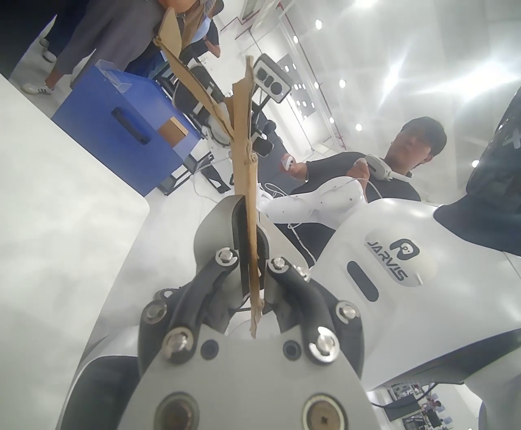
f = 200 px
> How far away from the viewer does the cardboard at (172, 130) sit? No need to be exact.
73 centimetres
> Tell me the width of the cardboard at (172, 130) in the real world. No need to be exact.
9 centimetres
